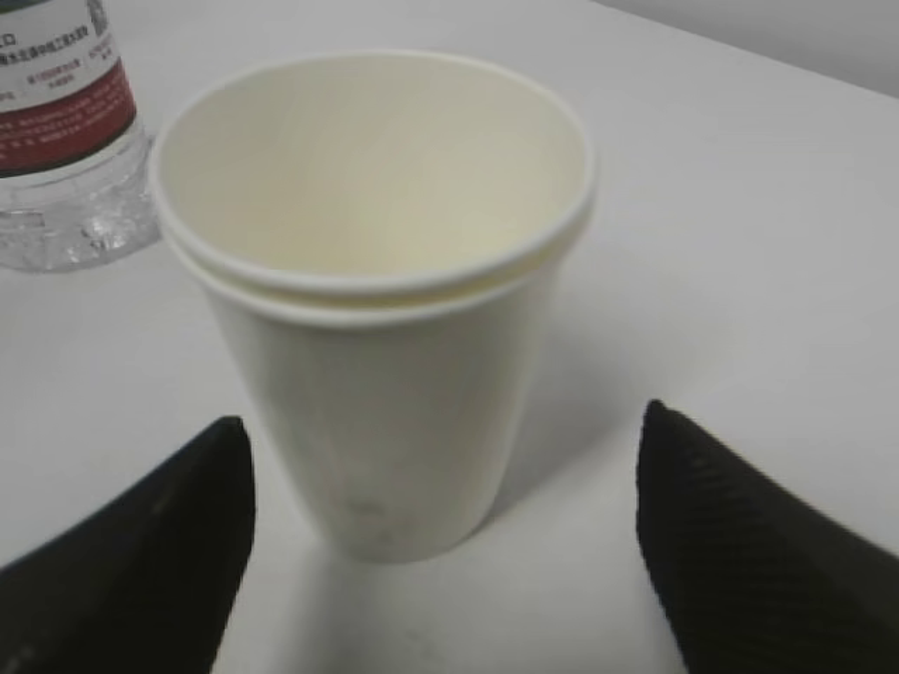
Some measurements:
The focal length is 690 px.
In the camera picture, the vertical way to aim at the cup is up.
The approach-axis offset between the TCP and the cup is 5 centimeters.
Looking down the gripper's axis, the fingertips are behind the bottle by 11 centimeters.
Before approaching the bottle, the arm must first move 11 centimeters to the left and 1 centimeter up.
Compared with the fingertips, the cup sits off to the side by 2 centimeters to the left.
